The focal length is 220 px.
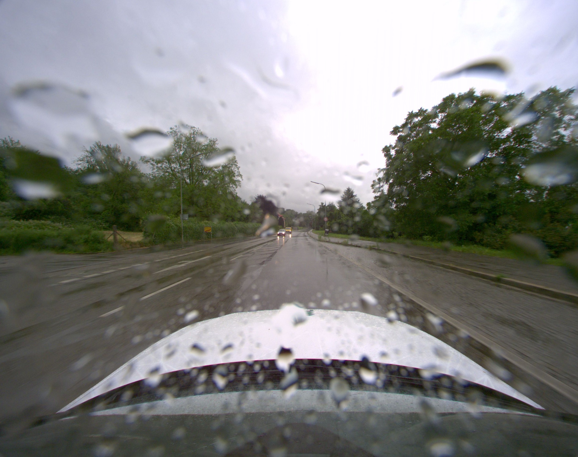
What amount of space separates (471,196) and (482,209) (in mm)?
1754

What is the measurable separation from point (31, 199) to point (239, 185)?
3148 centimetres

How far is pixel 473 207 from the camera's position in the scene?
50.0 feet

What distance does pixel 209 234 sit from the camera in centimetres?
2797

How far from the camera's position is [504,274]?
20.0 ft

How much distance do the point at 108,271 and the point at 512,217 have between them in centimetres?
2022

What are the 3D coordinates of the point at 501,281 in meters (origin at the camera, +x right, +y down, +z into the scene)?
(5.76, 1.47, 5.97)

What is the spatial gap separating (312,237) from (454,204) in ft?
64.2

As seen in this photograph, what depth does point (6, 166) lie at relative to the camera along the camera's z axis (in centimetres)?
5513

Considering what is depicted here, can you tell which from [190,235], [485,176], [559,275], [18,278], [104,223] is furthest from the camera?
[104,223]

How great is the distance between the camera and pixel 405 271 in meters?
7.12

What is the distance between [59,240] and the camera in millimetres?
14025

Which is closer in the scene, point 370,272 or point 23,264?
point 370,272

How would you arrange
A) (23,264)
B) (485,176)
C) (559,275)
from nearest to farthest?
(559,275) < (23,264) < (485,176)

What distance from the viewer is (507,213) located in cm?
1536

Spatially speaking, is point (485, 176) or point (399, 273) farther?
point (485, 176)

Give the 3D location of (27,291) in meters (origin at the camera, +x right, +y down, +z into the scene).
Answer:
(-6.42, 1.52, 5.24)

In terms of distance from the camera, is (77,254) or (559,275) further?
(77,254)

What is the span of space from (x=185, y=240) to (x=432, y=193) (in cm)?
2288

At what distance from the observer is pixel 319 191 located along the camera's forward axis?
34928mm

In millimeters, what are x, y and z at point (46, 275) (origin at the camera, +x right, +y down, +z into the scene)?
(-7707, 1501, 6746)

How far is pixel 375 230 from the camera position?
2948 centimetres

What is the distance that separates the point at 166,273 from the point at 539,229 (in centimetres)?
1737
